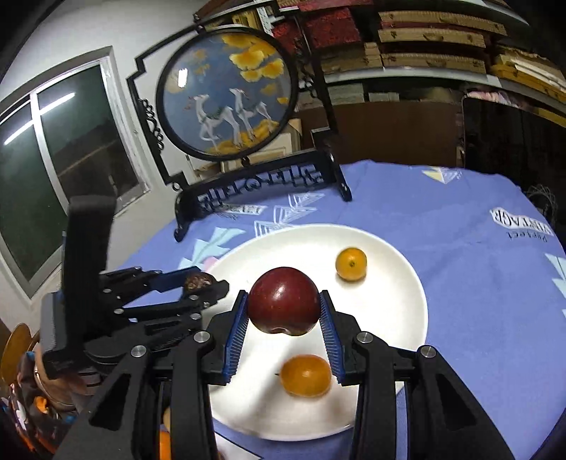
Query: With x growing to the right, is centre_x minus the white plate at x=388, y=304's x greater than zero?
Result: No
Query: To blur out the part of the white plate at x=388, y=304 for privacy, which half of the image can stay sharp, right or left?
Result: Left
